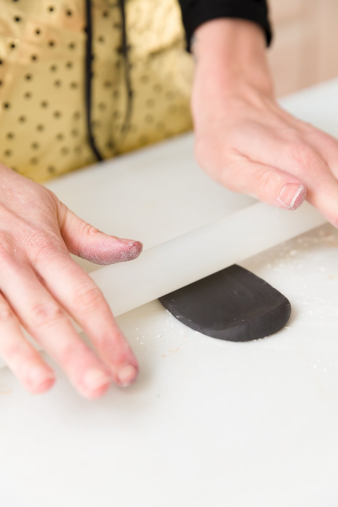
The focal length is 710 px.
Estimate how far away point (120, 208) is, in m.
0.491
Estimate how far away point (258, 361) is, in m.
0.366
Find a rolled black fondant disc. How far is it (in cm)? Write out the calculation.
Pixel: (230, 306)
Opposite edges: (160, 301), (289, 310)
Span in the image = √((289 − 160)² + (310 − 301)²) = 129 px
Physical span ≈ 7.2 cm
Depth = focal length × physical span ÷ span in the image = 710 × 7.2 ÷ 129 = 39.6 cm
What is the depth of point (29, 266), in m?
0.369
